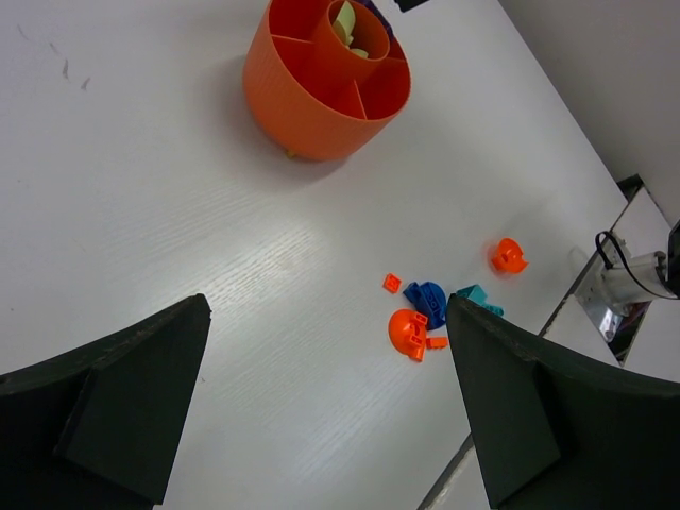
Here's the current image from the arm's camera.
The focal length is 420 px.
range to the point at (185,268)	13 inches
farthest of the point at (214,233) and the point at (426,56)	the point at (426,56)
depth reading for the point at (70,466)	3 inches
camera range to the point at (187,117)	15 inches
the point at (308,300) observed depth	15 inches
